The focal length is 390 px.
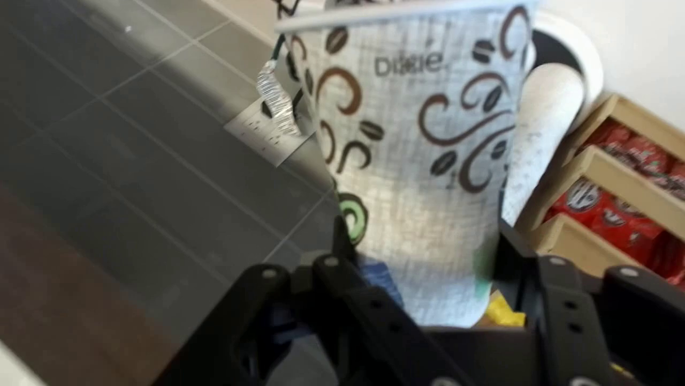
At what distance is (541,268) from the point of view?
0.119m

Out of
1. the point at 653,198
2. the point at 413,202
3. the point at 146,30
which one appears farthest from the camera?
the point at 146,30

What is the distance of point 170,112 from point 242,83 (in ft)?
0.907

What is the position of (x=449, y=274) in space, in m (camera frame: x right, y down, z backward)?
(0.039, 0.029, -0.144)

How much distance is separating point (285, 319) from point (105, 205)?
1.363m

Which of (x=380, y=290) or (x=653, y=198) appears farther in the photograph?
(x=653, y=198)

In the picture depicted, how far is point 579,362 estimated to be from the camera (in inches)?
2.91

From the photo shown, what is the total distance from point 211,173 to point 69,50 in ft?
2.433

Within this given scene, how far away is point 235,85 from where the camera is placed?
1.461 meters

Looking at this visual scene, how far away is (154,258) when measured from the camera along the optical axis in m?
1.208

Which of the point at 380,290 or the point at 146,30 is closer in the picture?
the point at 380,290

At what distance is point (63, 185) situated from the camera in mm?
1265

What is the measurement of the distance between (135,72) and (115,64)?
0.272 ft

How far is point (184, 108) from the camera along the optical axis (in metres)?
1.407

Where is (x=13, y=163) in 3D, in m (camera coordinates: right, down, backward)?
(-1.074, -0.099, -1.275)

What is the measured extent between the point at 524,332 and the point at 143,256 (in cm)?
130.5

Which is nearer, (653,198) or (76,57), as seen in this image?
(653,198)

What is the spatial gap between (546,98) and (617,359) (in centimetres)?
50.4

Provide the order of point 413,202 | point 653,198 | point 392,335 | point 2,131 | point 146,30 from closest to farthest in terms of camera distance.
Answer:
point 392,335 < point 413,202 < point 653,198 < point 2,131 < point 146,30

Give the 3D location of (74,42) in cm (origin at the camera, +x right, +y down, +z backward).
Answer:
(-100.8, -56.6, -146.6)

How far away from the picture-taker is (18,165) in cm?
127.5

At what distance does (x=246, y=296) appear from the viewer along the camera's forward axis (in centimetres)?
10.4

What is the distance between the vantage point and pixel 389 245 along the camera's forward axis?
0.459ft
